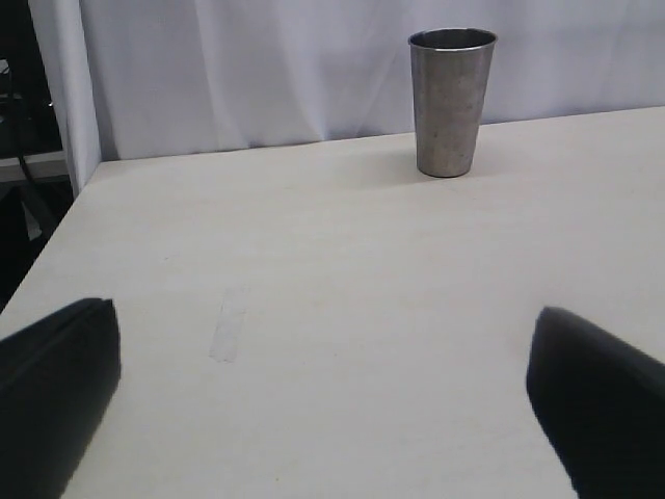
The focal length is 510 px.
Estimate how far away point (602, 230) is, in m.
0.458
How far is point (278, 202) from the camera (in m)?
0.543
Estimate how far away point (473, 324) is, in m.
0.368
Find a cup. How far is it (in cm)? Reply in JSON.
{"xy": [453, 99], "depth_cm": 50.9}
